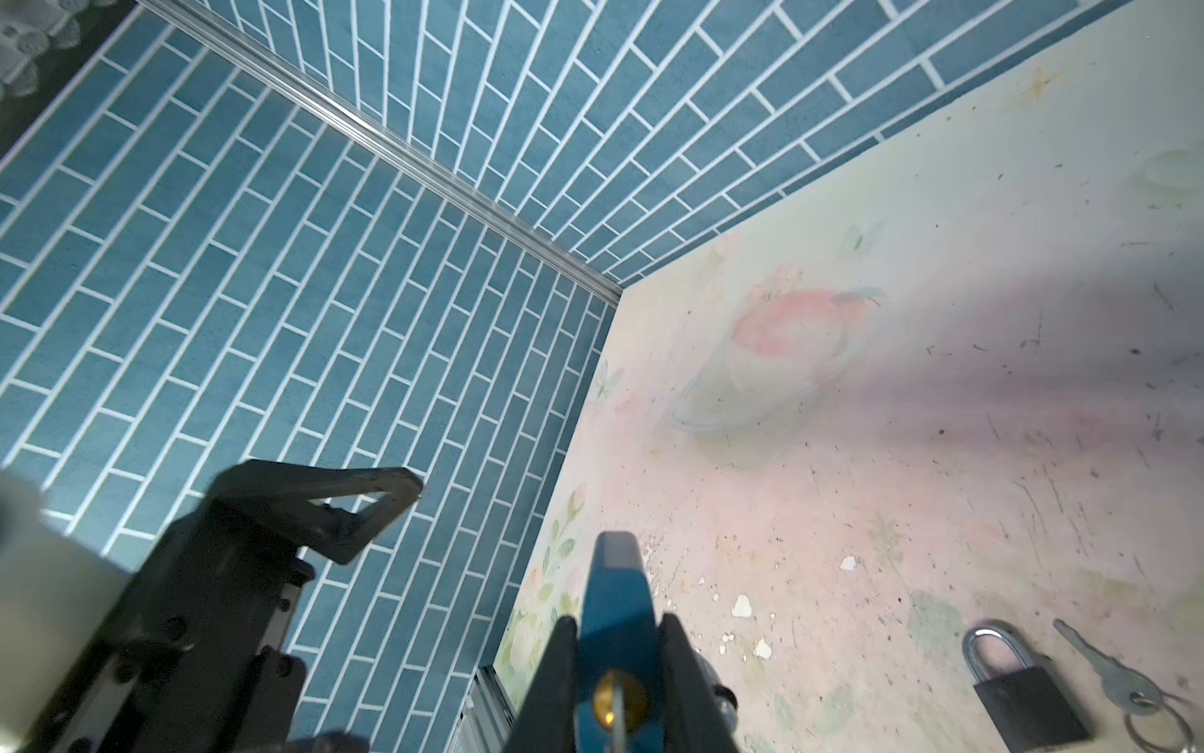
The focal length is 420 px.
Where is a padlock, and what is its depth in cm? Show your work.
Position in the image: (1035, 717)
Edge pixels: (987, 711), (1047, 672)
Apparent size = sqrt((1047 - 987)^2 + (711 - 672)^2) = 72 px
Actual size ≈ 3.3 cm
Depth = focal length * actual size / apparent size = 420 * 3.3 / 72 = 19.2 cm
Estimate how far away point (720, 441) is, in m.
0.469
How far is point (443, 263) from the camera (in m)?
0.780
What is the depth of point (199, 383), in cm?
60.3
